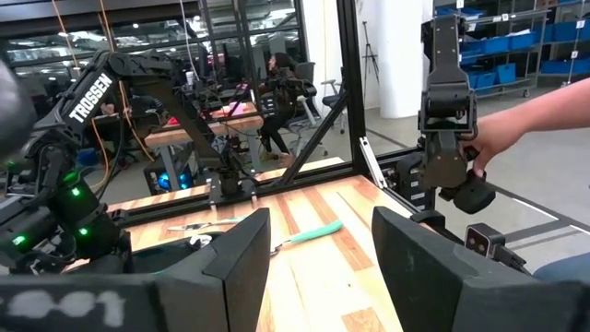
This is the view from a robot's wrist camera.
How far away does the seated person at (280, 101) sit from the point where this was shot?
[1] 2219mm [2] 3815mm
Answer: 1
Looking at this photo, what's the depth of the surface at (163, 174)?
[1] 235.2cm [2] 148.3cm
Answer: 1
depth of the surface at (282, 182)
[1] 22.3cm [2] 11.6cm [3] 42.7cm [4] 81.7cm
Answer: 4
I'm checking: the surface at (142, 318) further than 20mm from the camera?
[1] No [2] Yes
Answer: 2
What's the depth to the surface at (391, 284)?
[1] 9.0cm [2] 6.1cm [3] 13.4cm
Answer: 1
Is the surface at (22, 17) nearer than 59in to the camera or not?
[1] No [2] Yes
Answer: 1
